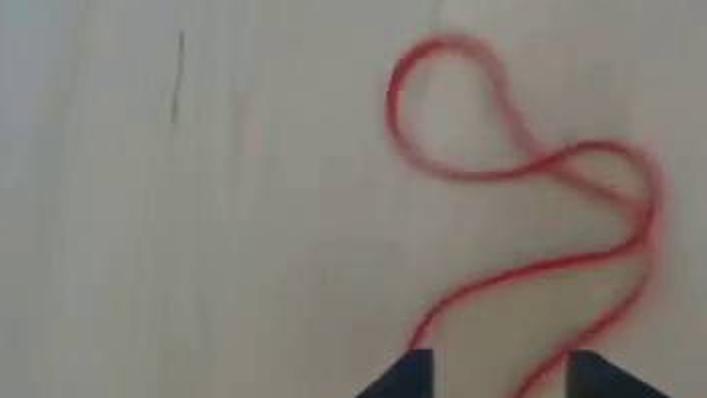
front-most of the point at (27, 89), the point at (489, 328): The point at (489, 328)
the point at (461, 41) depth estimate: 0.165 m
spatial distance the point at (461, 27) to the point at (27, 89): 0.119 m
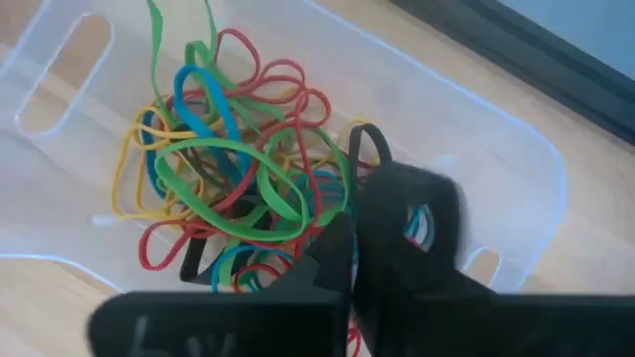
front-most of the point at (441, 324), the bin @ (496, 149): The point at (441, 324)
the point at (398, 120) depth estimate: 0.195 m
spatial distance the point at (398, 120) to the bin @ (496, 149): 0.063 m
